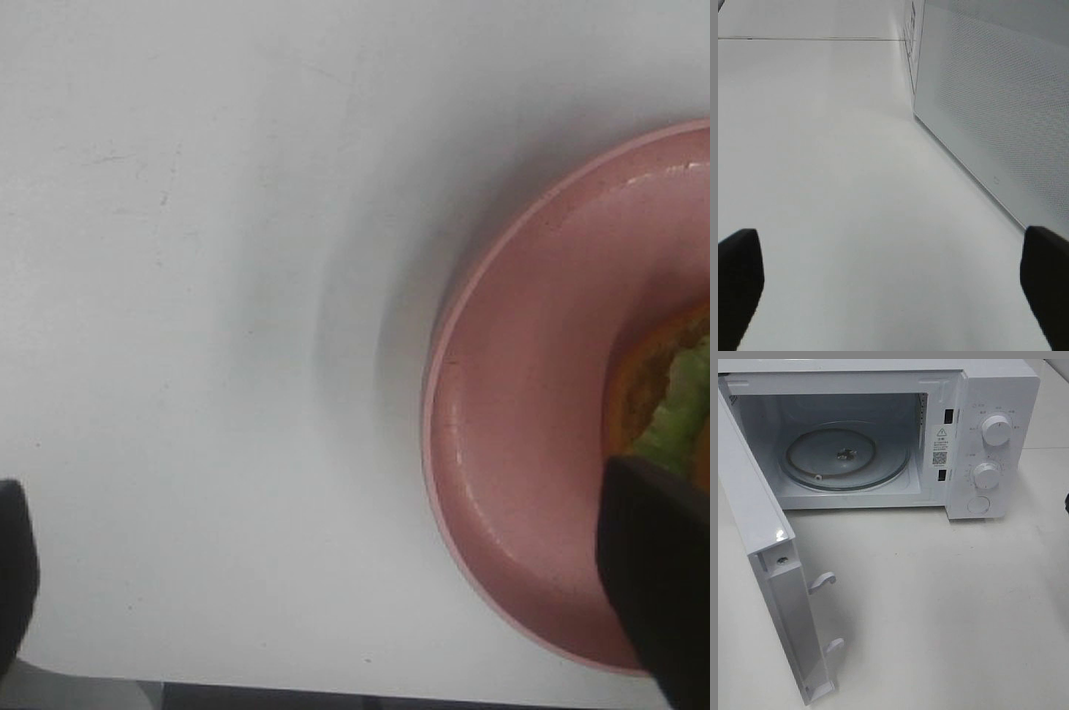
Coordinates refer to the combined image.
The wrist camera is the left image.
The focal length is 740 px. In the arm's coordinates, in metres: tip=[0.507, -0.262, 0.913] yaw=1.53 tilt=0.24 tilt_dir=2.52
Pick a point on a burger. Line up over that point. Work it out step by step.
Burger: at (701, 385)
Going straight down, the gripper lands at: (237, 343)
Offset right in the image ≈ 0.142 m
Offset up in the image ≈ -0.004 m
Image right, in the arm's axes = (cos(yaw), sin(yaw)) = (cos(1.53), sin(1.53)) = (0.041, 0.999)
Image up, in the arm's axes = (-sin(yaw), cos(yaw)) = (-0.999, 0.041)
Move = offset right × image right + offset up × image up = 0.142 × (0.041, 0.999) + (-0.004) × (-0.999, 0.041) = (0.010, 0.142) m
Goal = tip + move = (0.507, -0.262) + (0.010, 0.142) = (0.517, -0.120) m
Length of the move = √(0.010² + 0.142²) = 0.142 m
Lined up already (within 0.02 m)? 0.142 ≥ 0.02, so no
